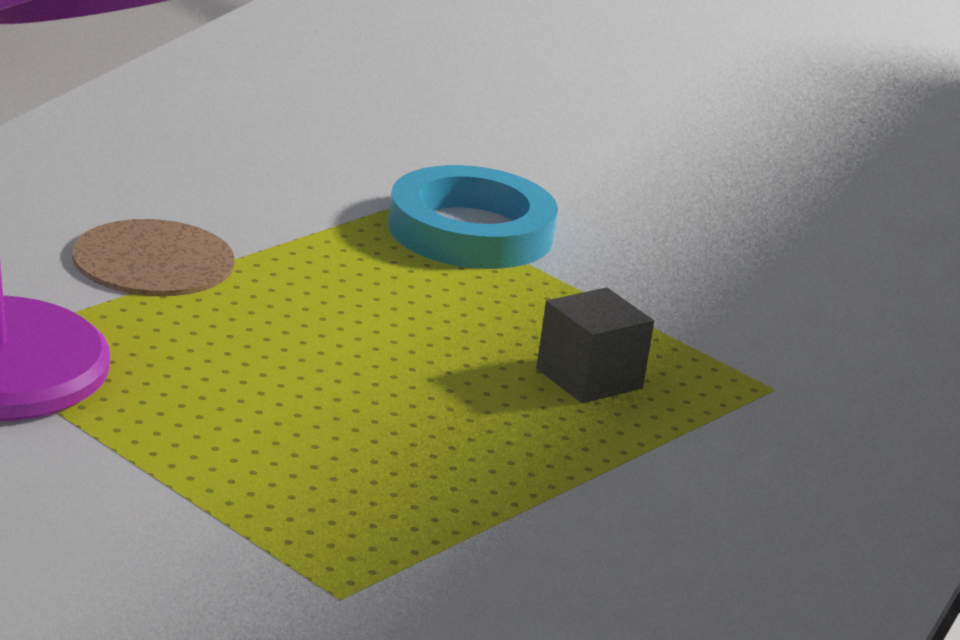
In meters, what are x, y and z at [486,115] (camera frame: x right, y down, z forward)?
(0.005, -0.157, 1.803)

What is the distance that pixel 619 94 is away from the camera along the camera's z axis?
187.4 centimetres

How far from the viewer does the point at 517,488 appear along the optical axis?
1319 millimetres

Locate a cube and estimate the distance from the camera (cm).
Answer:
[594,344], 139.8 cm

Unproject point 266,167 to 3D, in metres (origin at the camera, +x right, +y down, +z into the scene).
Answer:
(-0.152, -0.108, 1.669)

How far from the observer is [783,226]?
1682 millimetres

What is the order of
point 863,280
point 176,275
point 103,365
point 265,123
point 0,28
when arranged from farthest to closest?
point 0,28, point 265,123, point 863,280, point 176,275, point 103,365

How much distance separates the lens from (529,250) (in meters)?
1.57

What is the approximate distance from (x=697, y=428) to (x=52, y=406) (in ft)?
1.25

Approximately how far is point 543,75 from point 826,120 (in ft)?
0.75

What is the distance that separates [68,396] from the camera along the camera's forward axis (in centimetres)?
132.9

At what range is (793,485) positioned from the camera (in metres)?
1.36

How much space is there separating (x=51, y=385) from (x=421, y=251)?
328 mm

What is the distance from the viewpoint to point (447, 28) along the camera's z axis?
1.96 meters

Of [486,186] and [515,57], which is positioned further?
[515,57]

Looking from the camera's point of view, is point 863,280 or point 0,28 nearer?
point 863,280

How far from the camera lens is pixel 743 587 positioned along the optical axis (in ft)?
4.12

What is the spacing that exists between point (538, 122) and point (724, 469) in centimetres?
50.7
